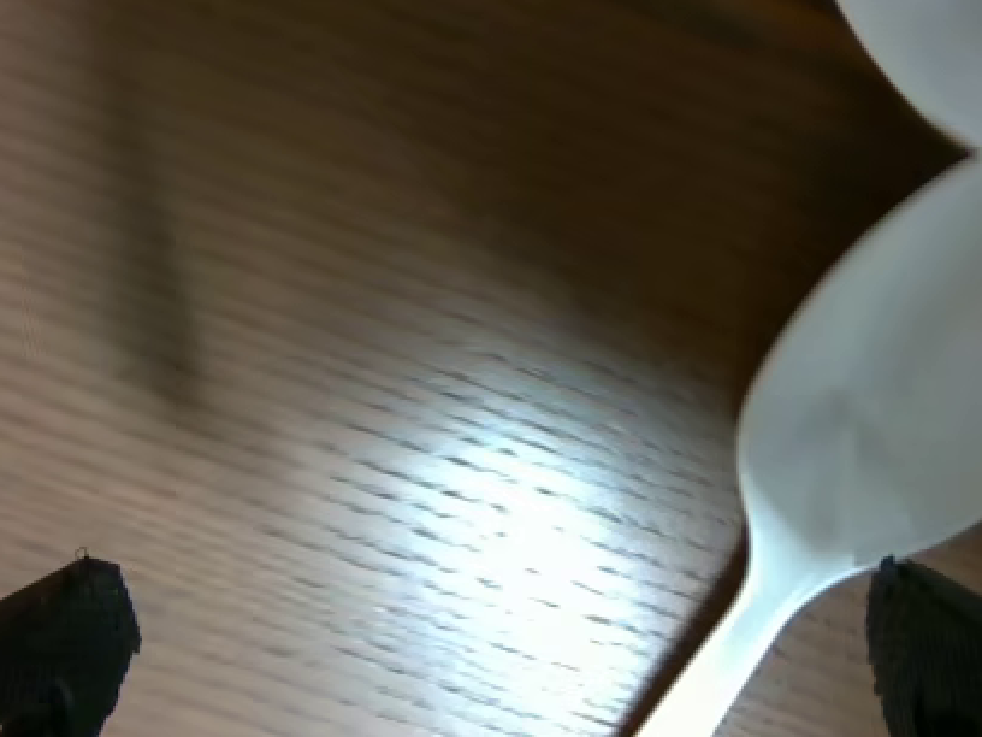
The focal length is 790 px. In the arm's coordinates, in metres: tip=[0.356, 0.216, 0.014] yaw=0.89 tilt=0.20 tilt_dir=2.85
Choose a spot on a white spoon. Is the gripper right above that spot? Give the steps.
White spoon: pixel (947, 355)
Spot straight below the gripper: (496, 511)
Gap right in the image: about 0.058 m
Gap up in the image: about 0.028 m
Image right, in the arm's axes = (cos(yaw), sin(yaw)) = (cos(0.89), sin(0.89)) = (0.629, 0.777)
Image up, in the arm's axes = (-sin(yaw), cos(yaw)) = (-0.777, 0.629)
Move = gap right * image right + gap up * image up = 0.058 * (0.629, 0.777) + 0.028 * (-0.777, 0.629) = (0.015, 0.063) m
Goal = tip + move = (0.356, 0.216) + (0.015, 0.063) = (0.371, 0.279) m
Length of the move = sqrt(0.015^2 + 0.063^2) = 0.065 m
Lined up (within 0.02 m)? 0.065 >= 0.02, so no
